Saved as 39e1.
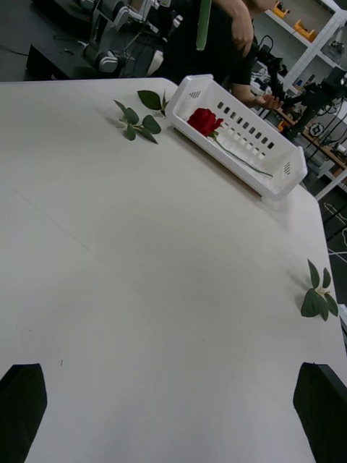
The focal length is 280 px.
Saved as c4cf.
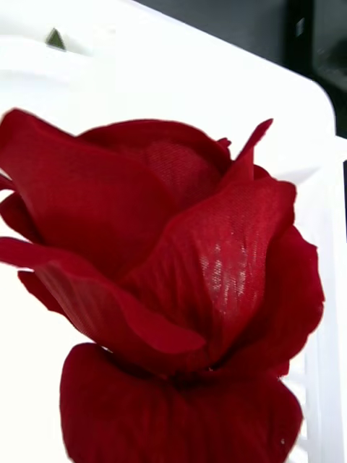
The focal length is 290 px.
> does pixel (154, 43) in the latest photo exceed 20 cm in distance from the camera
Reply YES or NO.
YES.
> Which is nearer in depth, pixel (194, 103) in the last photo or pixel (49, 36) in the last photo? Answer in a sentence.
That would be pixel (49, 36) in the last photo.
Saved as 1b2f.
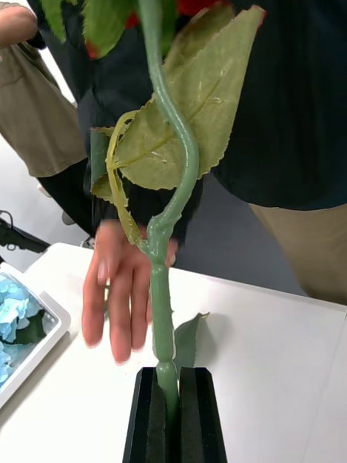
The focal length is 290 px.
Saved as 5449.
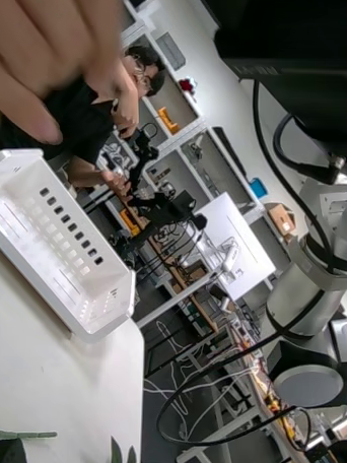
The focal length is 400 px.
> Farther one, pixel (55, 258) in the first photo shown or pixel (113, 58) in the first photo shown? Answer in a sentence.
Pixel (113, 58) in the first photo shown, it's more distant.
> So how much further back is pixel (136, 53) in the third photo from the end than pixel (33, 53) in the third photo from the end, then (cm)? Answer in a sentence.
That's about 5.0 cm.
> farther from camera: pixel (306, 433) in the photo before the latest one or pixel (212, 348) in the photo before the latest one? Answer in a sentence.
Pixel (212, 348) in the photo before the latest one, it's more distant.
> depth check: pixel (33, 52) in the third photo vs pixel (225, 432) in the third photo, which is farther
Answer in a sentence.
My answer is pixel (33, 52) in the third photo.
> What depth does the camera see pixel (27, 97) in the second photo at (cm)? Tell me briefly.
About 22.7 cm.
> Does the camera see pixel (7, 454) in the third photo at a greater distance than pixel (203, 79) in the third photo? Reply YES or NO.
YES.
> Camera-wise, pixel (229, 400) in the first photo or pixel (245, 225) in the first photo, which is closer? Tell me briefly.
Looks like pixel (229, 400) in the first photo.
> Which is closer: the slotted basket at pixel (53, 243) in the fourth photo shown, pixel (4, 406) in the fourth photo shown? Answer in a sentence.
It's pixel (4, 406) in the fourth photo shown.
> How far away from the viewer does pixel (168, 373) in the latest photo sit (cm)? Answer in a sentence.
The depth is 357.5 cm.
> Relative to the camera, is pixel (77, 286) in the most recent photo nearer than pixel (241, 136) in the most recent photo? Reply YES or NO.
YES.
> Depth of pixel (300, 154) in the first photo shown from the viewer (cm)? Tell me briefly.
Roughly 79.3 cm.
